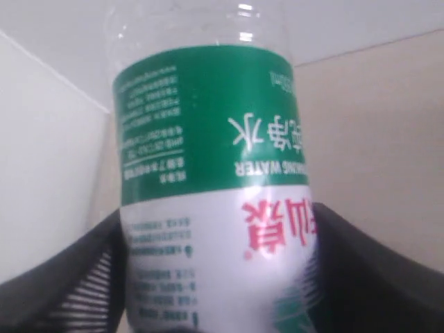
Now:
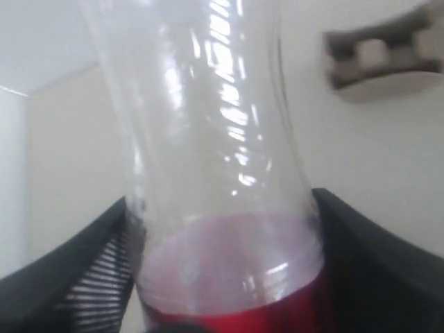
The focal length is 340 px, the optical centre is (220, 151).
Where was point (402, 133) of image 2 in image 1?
out of view
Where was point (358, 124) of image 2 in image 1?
out of view
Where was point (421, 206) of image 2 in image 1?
out of view
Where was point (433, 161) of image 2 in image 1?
out of view
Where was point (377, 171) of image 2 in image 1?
out of view
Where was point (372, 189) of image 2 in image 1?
out of view
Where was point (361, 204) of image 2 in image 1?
out of view
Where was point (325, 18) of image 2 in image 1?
out of view
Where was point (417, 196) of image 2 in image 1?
out of view
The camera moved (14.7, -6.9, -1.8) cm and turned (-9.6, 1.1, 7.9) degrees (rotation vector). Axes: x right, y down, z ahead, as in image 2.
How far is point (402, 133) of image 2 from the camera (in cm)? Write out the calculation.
Match in image 1: out of view, so can't triangulate
Depth by eye ≈ 33.2 cm
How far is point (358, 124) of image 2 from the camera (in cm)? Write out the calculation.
Match in image 1: out of view, so can't triangulate
Depth by eye ≈ 35.4 cm
